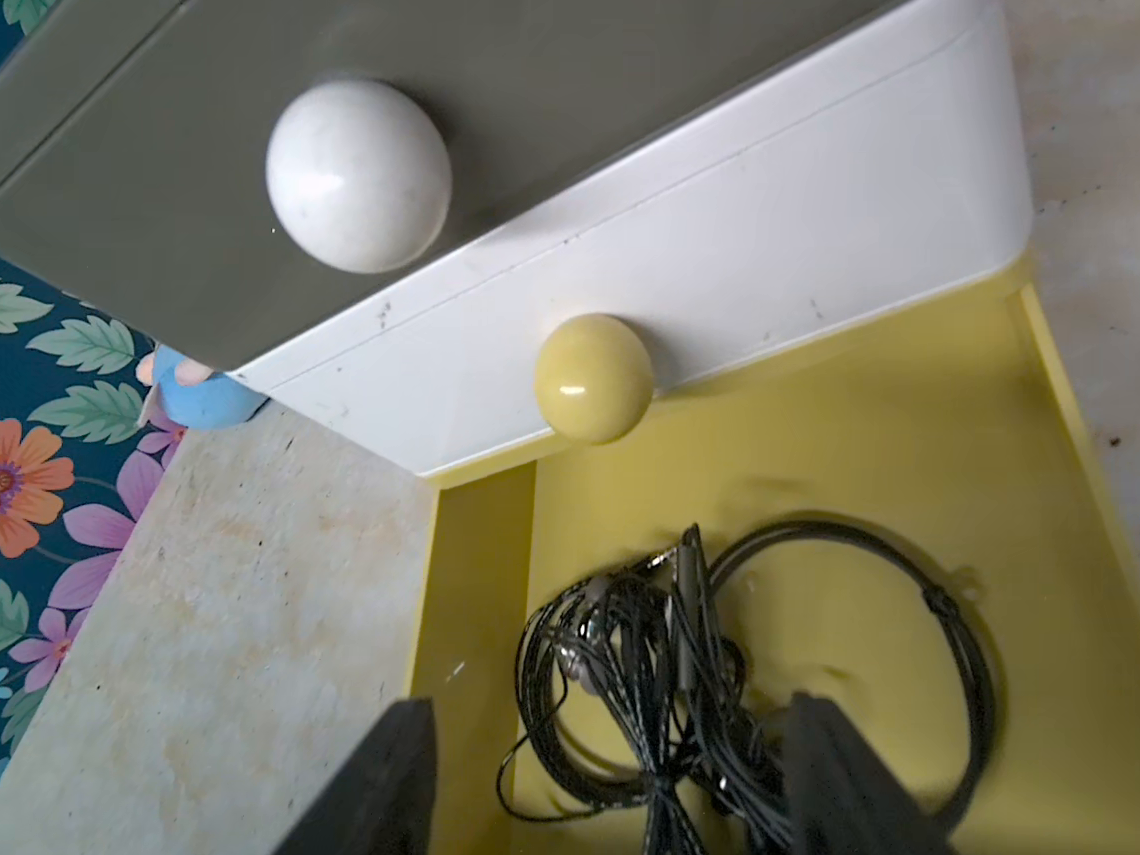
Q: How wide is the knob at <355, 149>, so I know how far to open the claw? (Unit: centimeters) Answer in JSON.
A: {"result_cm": 2.8}
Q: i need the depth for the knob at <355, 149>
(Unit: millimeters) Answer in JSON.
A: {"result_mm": 102}
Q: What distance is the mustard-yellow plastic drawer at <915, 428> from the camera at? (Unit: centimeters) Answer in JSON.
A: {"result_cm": 21.3}
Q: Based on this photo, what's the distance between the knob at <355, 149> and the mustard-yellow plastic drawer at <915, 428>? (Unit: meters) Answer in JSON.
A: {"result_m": 0.185}
